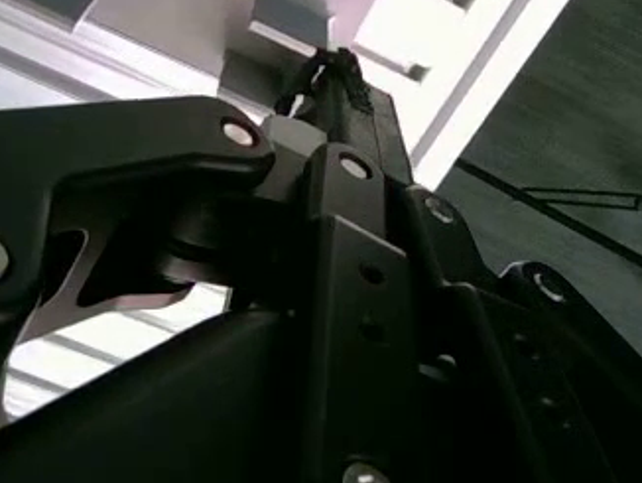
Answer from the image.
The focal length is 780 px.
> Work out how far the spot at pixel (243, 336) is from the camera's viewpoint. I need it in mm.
87
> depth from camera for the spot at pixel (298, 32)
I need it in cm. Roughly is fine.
30
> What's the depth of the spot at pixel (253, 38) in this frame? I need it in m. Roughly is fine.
0.34
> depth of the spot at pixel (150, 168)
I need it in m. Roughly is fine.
0.10
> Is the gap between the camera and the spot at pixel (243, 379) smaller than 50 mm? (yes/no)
no
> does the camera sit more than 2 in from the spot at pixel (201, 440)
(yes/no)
yes
